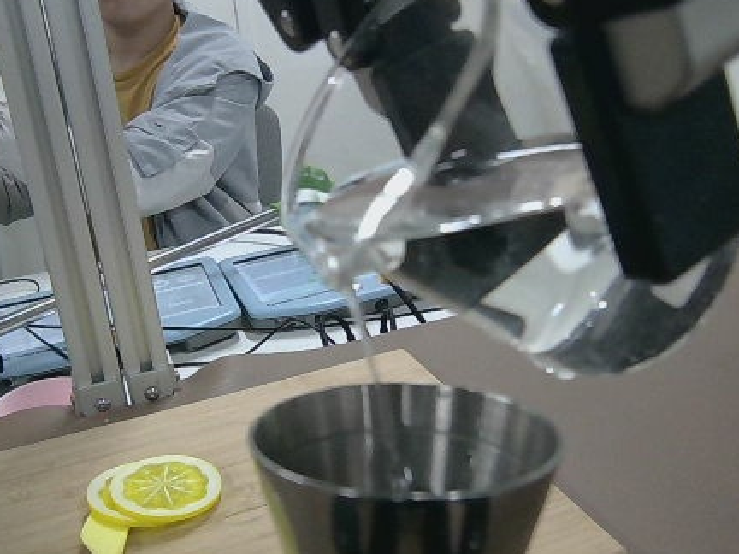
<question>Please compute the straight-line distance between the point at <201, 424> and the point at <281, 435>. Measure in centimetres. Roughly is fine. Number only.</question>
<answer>37</answer>
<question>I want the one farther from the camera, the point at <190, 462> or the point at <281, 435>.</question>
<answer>point at <190, 462></answer>
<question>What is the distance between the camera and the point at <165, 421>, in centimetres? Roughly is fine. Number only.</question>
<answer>49</answer>
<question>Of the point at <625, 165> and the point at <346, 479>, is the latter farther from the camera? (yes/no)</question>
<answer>Yes.</answer>
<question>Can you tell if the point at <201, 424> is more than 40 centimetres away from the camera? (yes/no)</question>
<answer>Yes.</answer>
